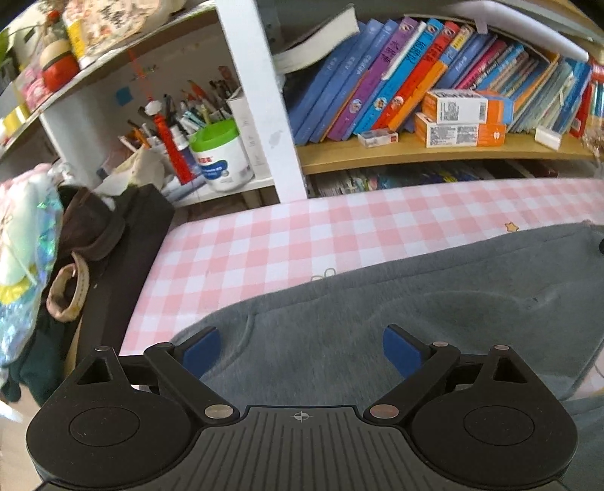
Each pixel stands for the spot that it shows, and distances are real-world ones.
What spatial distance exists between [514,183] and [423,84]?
8.07 inches

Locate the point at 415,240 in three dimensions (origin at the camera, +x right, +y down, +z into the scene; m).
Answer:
(0.126, -0.023, 0.299)

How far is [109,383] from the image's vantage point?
6.1 centimetres

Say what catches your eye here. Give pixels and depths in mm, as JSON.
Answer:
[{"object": "green-lidded tub", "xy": [221, 157], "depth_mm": 398}, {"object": "grey garment", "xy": [396, 314], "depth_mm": 224}, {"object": "counter", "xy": [287, 242], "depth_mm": 338}]

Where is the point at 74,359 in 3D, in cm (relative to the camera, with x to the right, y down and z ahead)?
(-28.6, 12.4, 25.1)

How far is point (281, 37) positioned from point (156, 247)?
456 millimetres

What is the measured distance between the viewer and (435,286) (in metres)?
0.241

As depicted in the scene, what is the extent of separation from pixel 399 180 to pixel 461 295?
0.891 ft

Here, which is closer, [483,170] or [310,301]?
[310,301]

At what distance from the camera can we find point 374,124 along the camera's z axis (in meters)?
0.386

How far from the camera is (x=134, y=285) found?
1.064 ft

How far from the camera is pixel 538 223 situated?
0.898ft

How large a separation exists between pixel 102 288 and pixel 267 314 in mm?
227

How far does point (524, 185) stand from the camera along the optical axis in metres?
0.326

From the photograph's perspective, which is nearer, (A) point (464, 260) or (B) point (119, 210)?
(A) point (464, 260)

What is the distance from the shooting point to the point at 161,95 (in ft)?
1.657

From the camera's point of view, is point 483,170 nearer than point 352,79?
No

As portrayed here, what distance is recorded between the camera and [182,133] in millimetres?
469
